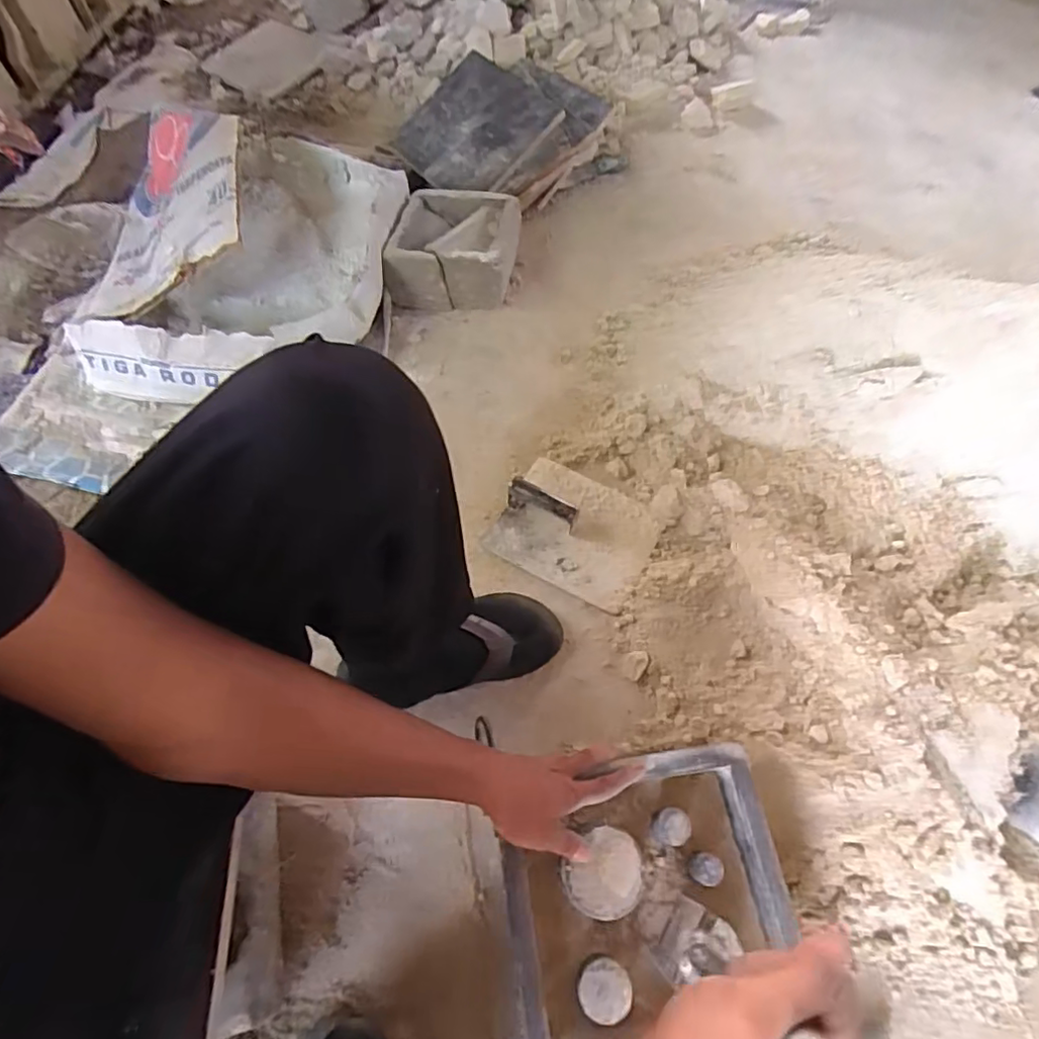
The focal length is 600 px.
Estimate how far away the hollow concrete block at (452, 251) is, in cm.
105.6
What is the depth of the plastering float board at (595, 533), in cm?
80.3
